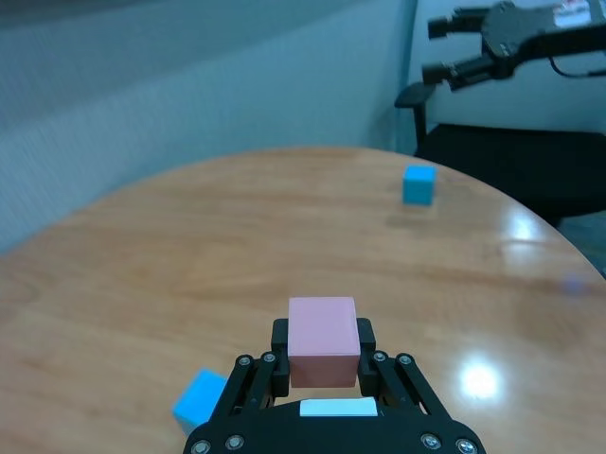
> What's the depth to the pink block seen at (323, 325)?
Close to 161mm.
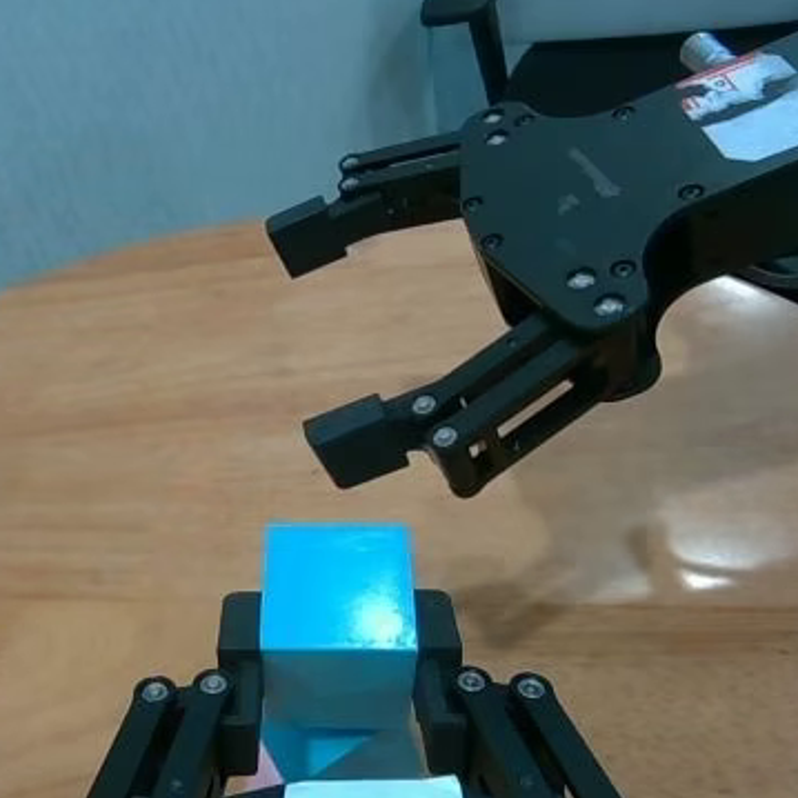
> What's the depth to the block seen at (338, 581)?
Close to 169mm.
